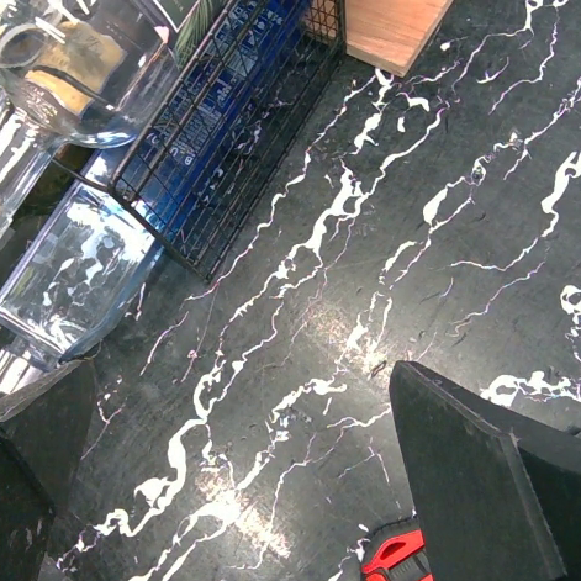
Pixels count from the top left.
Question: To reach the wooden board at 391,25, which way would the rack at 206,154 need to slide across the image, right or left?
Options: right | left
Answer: right

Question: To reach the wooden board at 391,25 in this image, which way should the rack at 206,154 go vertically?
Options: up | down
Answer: up

